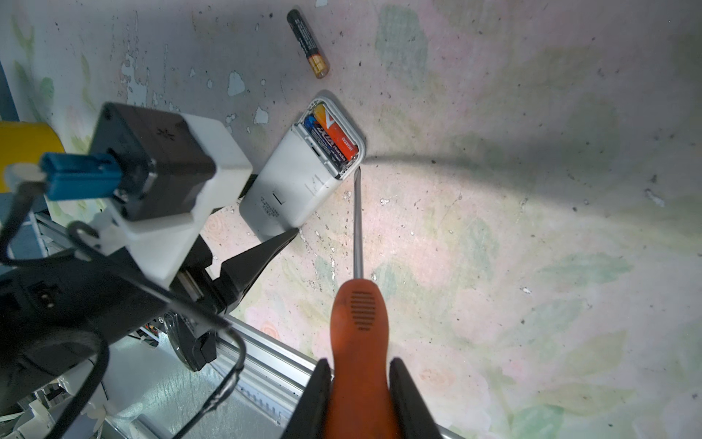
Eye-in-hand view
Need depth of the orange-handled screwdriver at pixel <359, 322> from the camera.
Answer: ~85 millimeters
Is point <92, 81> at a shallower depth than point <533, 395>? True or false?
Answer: false
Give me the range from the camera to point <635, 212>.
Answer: ~137 millimeters
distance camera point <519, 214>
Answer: ~159 millimeters
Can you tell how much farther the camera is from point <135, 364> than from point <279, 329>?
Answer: ~203 millimeters
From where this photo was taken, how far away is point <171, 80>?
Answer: ~246 millimeters
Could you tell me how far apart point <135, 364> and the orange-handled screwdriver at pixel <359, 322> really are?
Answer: ~639 millimeters
